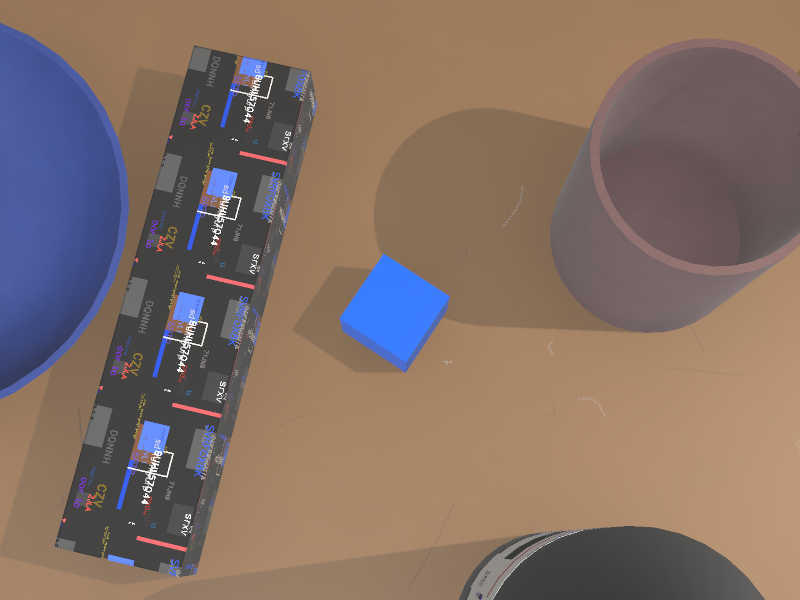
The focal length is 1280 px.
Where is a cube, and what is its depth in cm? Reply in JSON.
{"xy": [394, 312], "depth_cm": 49.2}
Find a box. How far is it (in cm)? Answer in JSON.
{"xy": [190, 315], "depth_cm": 48.2}
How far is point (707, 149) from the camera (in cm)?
51.3
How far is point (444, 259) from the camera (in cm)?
52.7
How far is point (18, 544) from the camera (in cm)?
50.6
